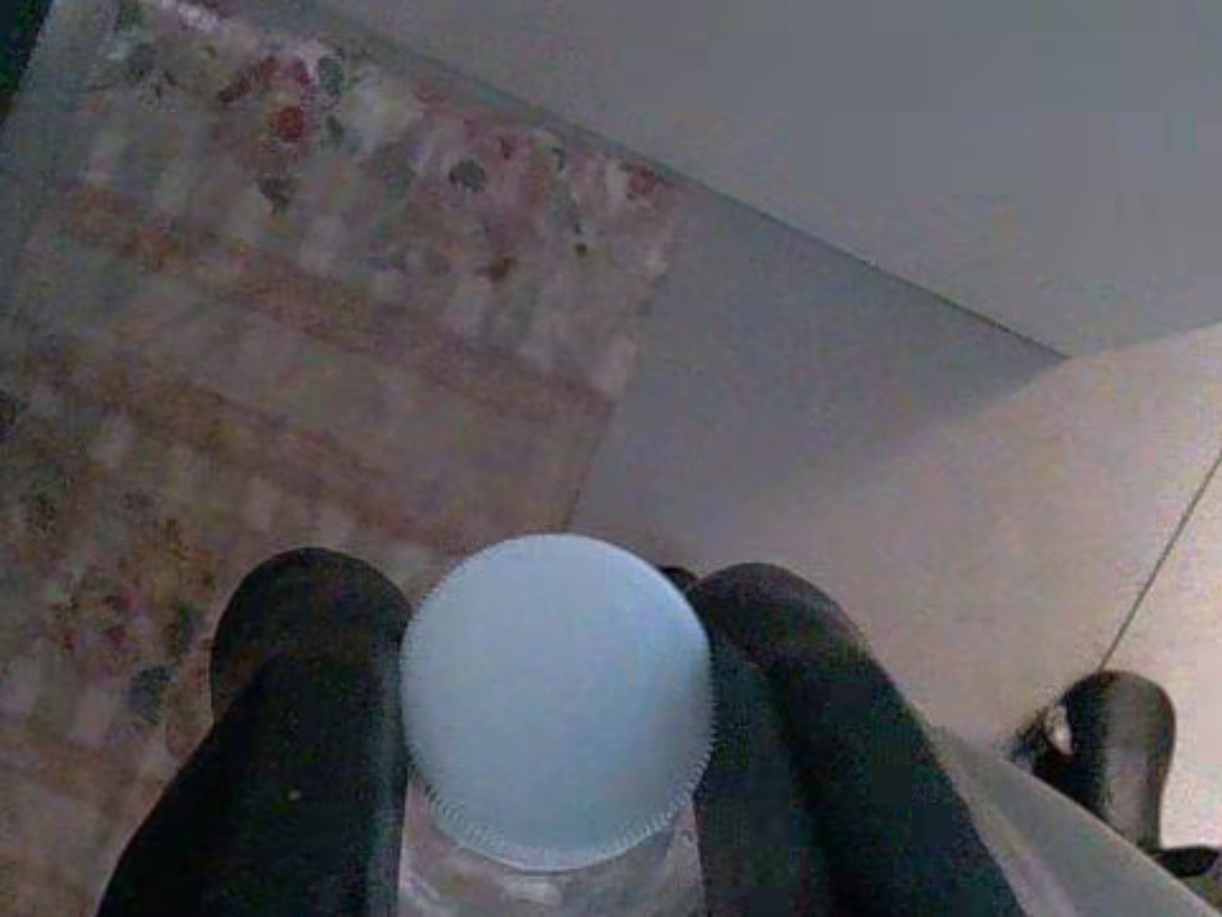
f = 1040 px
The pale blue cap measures 26 millimeters across.
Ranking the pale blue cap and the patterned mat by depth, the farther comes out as the patterned mat.
